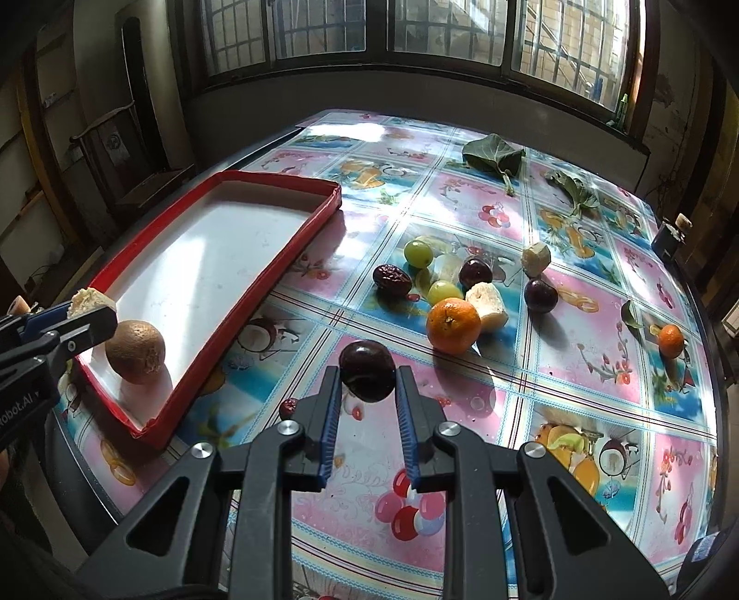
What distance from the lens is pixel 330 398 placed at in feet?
0.323

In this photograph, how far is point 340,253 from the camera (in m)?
0.257

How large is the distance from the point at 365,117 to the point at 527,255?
1.607 feet

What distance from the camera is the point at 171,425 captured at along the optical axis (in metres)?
0.138

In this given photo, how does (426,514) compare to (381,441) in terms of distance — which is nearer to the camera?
(426,514)

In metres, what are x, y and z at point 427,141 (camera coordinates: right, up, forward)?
(0.111, 0.297, 0.448)

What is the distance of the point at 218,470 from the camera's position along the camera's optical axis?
6.2 cm

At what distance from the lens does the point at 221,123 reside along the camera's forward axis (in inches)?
53.91

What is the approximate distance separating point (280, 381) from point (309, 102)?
4.944 feet

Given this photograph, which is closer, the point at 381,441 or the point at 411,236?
the point at 381,441

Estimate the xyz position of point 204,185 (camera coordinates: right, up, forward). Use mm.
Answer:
(-219, 161, 316)

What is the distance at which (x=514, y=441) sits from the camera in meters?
0.148

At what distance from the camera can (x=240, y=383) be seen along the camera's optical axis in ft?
0.575

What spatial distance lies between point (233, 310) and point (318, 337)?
0.063 m

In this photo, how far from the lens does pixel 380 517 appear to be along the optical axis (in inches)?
4.86

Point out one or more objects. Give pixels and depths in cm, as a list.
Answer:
- brown kiwi [135,351]: 14.3 cm
- dark plum [368,376]: 11.6 cm
- patterned bench [577,378]: 17.2 cm

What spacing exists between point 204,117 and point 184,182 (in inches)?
25.88

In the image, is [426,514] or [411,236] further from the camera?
[411,236]
